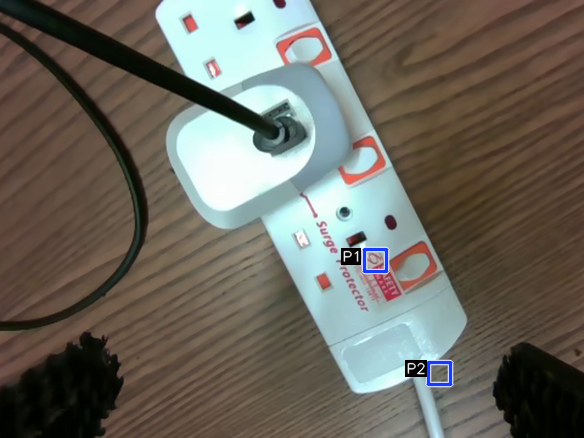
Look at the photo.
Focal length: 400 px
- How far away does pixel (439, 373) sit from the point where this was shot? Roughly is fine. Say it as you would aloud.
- eight inches
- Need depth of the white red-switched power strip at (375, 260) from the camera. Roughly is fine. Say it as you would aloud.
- seven inches
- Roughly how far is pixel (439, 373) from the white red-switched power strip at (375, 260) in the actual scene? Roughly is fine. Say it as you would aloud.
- three inches
